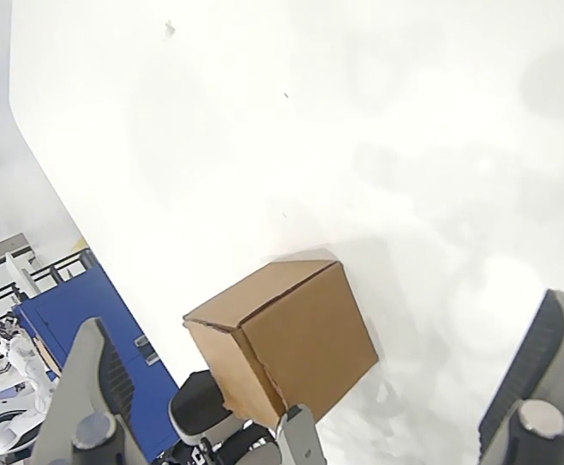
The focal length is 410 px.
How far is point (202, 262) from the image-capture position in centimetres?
40.2

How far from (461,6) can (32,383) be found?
2447 mm

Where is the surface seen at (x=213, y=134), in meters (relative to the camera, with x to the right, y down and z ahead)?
(-0.044, -0.068, 0.302)

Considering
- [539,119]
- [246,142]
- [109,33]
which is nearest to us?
[539,119]

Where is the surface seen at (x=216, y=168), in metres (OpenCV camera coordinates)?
(-0.043, -0.047, 0.317)

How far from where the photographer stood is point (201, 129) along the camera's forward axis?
0.31 meters

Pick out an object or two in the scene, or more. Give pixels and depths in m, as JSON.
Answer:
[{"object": "carton", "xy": [289, 342], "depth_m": 0.233}]

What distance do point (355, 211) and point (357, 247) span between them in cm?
2.3

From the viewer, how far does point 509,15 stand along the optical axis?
0.14 meters

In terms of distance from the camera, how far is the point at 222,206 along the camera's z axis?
33.3 centimetres

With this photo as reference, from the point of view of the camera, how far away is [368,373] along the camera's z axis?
280 millimetres

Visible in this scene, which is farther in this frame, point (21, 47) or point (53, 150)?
point (53, 150)

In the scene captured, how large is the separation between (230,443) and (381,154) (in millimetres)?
219

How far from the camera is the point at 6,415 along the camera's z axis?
6.169 ft

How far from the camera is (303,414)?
0.21 m

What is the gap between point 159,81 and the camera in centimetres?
32.5

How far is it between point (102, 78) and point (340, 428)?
37.8 cm

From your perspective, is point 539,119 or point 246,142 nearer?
point 539,119
